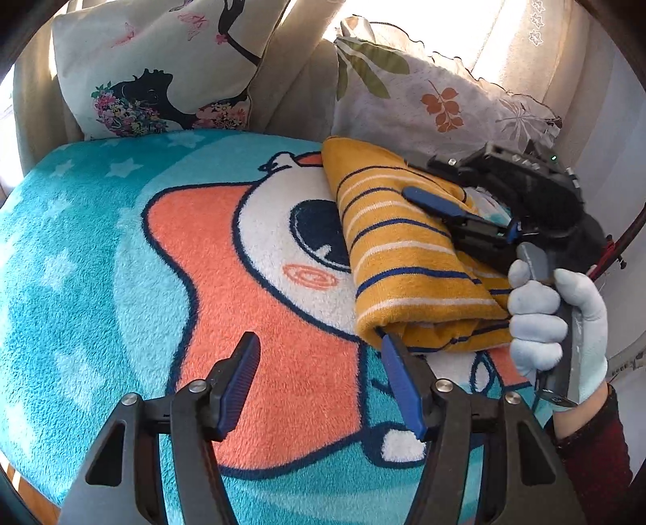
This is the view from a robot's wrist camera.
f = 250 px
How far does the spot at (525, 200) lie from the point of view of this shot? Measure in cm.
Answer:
13.1
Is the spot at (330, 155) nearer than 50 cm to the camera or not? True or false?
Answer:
true
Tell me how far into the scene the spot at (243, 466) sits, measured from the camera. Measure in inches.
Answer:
4.4
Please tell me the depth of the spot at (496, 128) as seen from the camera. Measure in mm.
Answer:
298
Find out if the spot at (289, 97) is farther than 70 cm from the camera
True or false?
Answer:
false
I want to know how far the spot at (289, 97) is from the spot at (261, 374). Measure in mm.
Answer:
412
